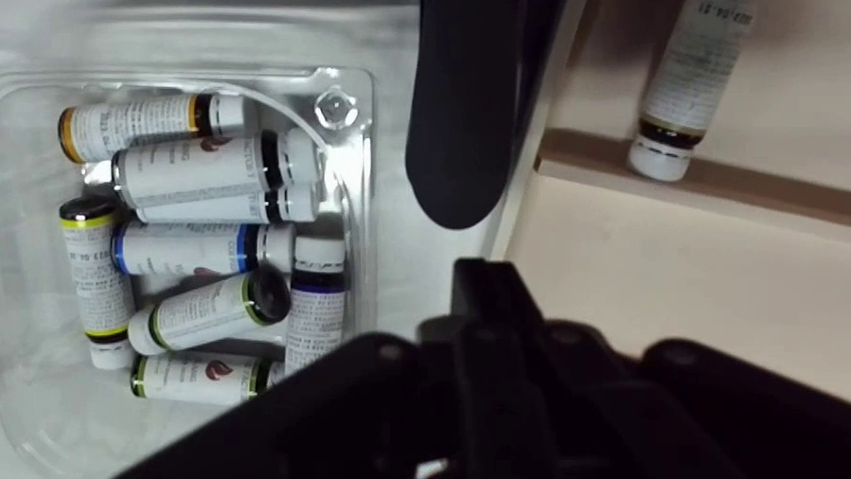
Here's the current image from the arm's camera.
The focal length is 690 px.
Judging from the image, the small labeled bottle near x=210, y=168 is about 78 mm long.
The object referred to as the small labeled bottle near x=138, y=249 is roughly 78 mm long.
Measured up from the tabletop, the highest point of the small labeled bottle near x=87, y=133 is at 20 mm.
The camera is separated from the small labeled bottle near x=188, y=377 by 318 mm.
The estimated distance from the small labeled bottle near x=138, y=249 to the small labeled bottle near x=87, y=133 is 52 mm.
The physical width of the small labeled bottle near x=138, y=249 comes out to 21 mm.
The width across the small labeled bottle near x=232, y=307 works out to 23 mm.
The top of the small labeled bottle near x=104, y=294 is 21 mm above the tabletop.
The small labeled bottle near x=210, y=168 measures 23 mm across.
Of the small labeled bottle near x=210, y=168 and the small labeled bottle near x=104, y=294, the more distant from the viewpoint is the small labeled bottle near x=104, y=294.
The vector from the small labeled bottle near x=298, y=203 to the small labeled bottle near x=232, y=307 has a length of 51 mm.
